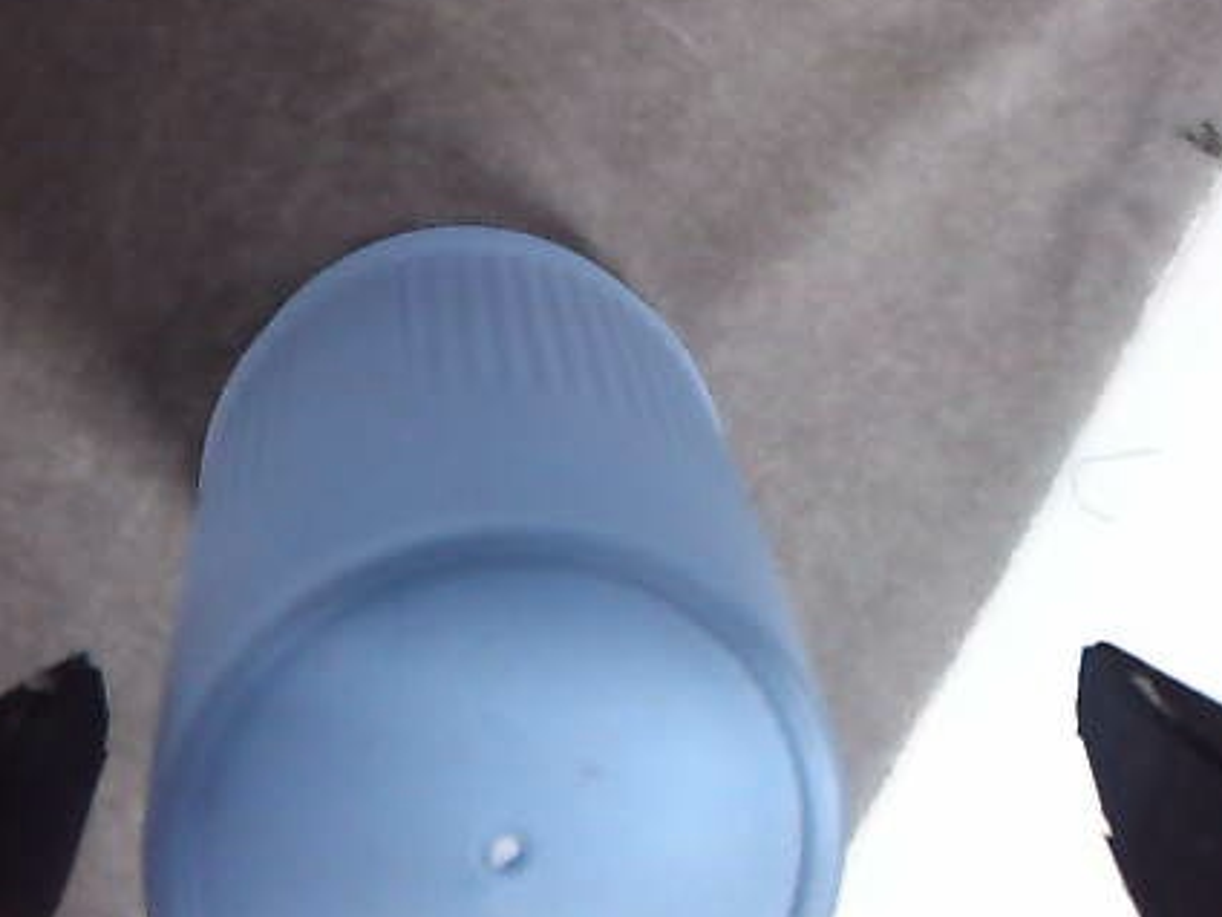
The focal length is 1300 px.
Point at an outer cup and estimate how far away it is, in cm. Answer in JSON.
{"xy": [500, 797], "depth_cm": 10.3}
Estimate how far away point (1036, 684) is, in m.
0.253
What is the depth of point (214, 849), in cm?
10.2
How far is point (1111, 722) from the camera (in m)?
0.114
